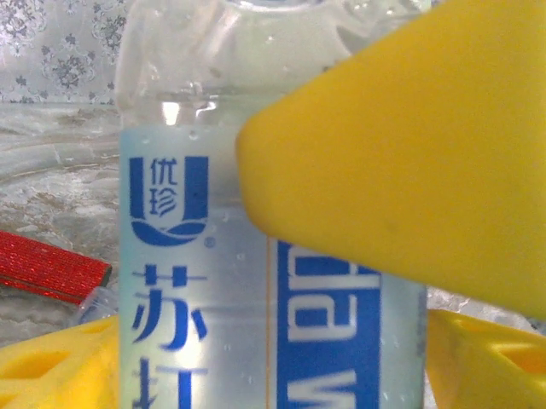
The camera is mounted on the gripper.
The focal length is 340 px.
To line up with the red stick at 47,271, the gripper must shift left.
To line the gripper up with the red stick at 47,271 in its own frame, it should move 18.7 cm to the left and 9.0 cm down.
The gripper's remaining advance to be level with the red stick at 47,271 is 14.5 cm.
